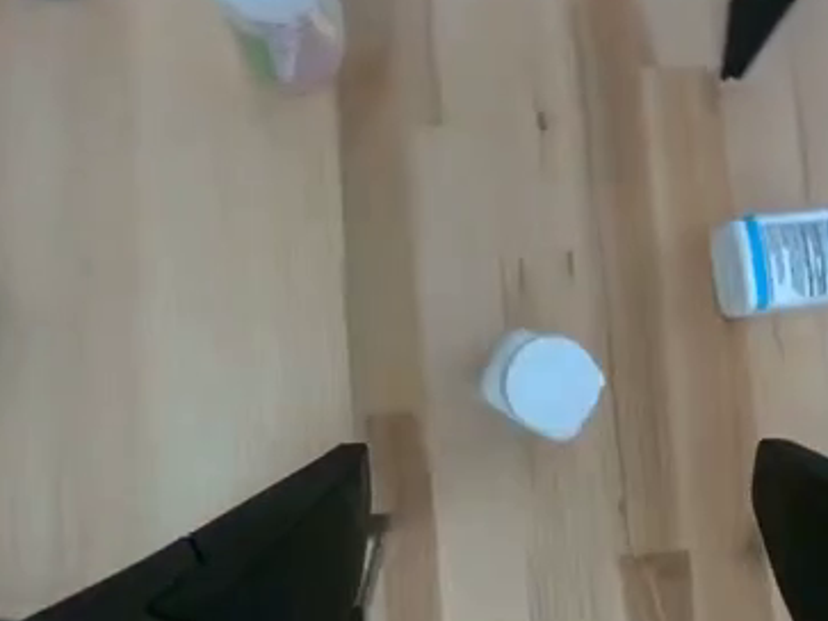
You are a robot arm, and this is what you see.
Q1. How far is the bottle at (x=794, y=259) laterally from where the fingertips are (cm)? Use a full sentence.
A1. Centering the tool tip on the bottle at (x=794, y=259) calls for a sideways translation of 13.8 cm to the right.

Q2. Distance, please: fingertips to the white cap at (x=541, y=377). Report lengths in cm. Use a full sentence.
A2. The straight-line distance between the gripper tips and the white cap at (x=541, y=377) is 19.1 cm.

Q3. What's the depth to the bottle at (x=794, y=259) (cm)? Use a full sentence.
A3. The image puts the bottle at (x=794, y=259) at a depth of 36.7 cm.

